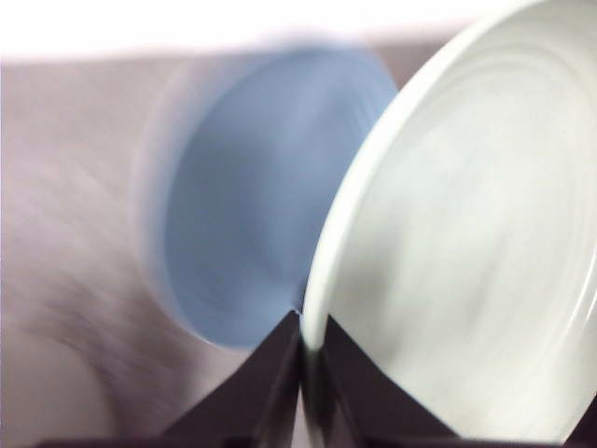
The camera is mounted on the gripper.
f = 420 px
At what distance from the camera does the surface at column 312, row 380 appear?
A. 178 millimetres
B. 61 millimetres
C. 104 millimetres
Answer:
C
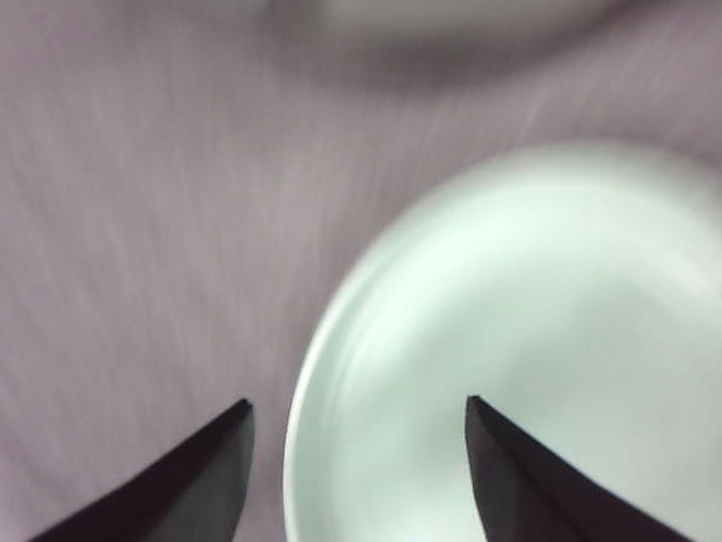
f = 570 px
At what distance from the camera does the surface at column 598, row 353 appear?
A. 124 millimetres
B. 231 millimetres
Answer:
B
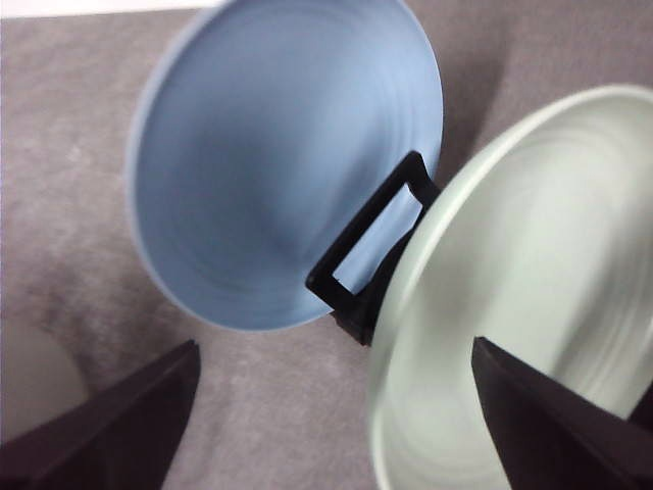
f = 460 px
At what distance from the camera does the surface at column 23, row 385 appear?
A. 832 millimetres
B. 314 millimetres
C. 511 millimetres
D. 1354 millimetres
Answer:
B
